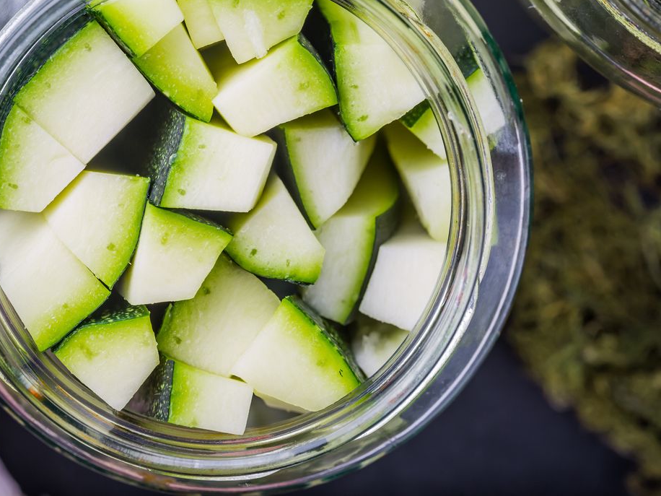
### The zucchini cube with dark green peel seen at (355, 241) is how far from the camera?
I'd estimate 7.2 in.

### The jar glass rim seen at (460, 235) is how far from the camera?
I'd estimate 7.0 in.

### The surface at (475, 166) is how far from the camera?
I'd estimate 6.9 in.

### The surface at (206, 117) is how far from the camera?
I'd estimate 6.8 in.

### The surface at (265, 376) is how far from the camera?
I'd estimate 7.1 in.

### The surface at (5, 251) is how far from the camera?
I'd estimate 7.2 in.

